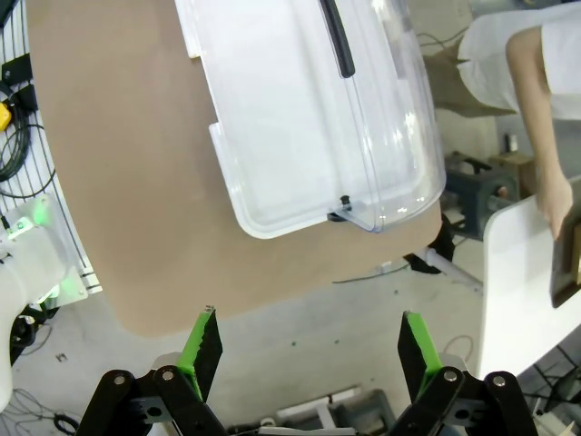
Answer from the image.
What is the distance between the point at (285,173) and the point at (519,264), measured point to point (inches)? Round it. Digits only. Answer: 25
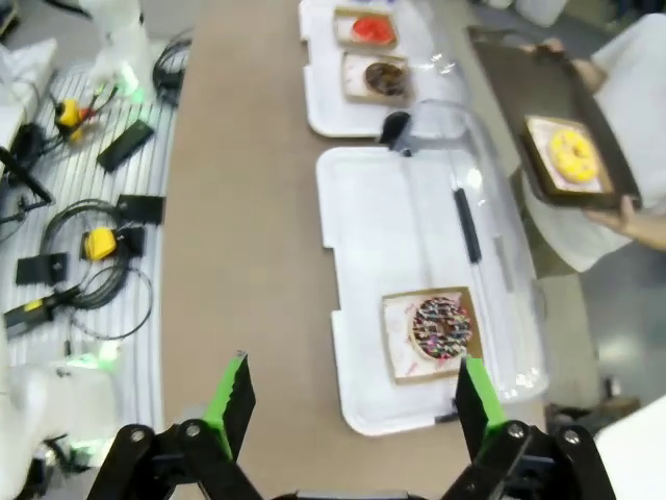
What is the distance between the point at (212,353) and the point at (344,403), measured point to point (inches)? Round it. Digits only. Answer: 8
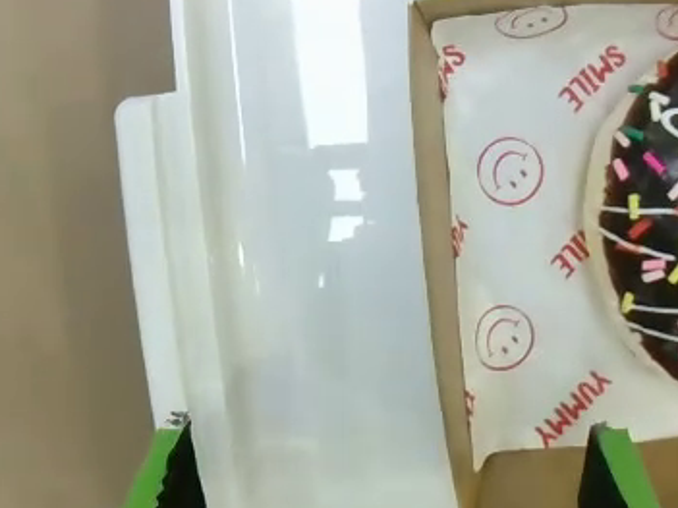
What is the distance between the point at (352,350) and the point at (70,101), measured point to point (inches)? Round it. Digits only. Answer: 4
